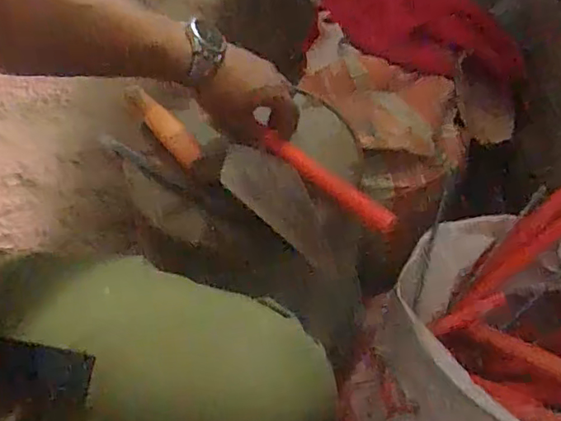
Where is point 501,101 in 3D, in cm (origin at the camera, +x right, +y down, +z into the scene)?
(40.6, -20.1, 99.1)

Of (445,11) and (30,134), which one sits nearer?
(445,11)

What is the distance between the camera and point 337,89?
0.856 meters

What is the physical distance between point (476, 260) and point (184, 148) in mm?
404

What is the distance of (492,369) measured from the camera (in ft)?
2.179

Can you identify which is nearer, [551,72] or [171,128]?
[171,128]

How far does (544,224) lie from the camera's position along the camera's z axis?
0.686m

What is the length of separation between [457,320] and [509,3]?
607 millimetres

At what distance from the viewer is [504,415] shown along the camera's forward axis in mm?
557

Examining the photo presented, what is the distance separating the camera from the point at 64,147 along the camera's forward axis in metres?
1.132

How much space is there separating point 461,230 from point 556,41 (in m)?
0.471

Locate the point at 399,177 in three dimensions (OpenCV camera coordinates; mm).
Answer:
(182, -51, 823)

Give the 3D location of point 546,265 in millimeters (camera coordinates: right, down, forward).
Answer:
(337, 70, 682)

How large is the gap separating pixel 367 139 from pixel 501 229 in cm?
24.6

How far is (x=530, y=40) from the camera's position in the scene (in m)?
0.964

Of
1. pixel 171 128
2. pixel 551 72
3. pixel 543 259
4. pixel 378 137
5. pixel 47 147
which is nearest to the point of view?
pixel 171 128

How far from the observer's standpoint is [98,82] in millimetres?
1229

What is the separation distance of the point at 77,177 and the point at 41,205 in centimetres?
9.5

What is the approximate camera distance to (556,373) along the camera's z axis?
0.630 metres

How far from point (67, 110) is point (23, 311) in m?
0.936

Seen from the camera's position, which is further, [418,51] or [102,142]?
[102,142]

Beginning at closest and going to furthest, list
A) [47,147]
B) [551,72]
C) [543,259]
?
1. [543,259]
2. [551,72]
3. [47,147]

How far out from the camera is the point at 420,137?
2.781 feet
